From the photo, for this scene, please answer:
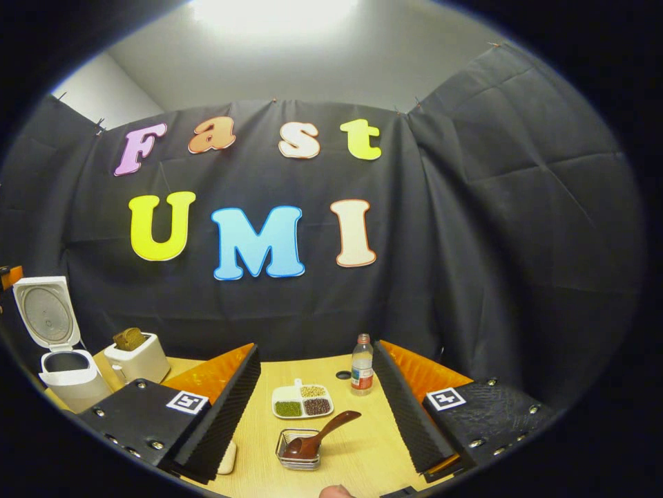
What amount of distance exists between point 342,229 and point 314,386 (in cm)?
63.1

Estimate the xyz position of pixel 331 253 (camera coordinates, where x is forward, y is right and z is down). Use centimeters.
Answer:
(84.0, 0.2, 1.9)

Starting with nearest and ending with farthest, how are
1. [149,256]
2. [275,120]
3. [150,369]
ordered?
1. [150,369]
2. [149,256]
3. [275,120]

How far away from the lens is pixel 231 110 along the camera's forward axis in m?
0.80

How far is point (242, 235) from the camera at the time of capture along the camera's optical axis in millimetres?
762

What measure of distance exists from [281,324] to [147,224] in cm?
70.9

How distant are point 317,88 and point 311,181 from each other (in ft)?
4.28

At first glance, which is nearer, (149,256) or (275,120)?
(149,256)

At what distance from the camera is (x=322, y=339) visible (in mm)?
793

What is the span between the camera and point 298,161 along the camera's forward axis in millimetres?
858

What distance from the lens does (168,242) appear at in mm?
682

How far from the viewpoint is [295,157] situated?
0.86m

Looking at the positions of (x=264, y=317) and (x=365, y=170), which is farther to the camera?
(x=365, y=170)

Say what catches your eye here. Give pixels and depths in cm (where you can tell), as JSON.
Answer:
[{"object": "sectioned bean tray", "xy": [302, 401], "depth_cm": 43.0}, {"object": "table", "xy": [355, 453]}, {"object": "wire chopstick holder", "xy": [302, 464]}, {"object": "water bottle", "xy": [362, 364]}, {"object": "toaster", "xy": [137, 358]}, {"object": "rice cooker", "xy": [66, 373]}]

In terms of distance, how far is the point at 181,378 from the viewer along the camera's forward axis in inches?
3.00

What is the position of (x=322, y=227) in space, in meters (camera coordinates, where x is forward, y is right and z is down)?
(0.844, -0.035, -0.091)

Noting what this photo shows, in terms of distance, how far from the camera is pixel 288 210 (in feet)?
2.68

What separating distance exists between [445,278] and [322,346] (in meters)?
0.56
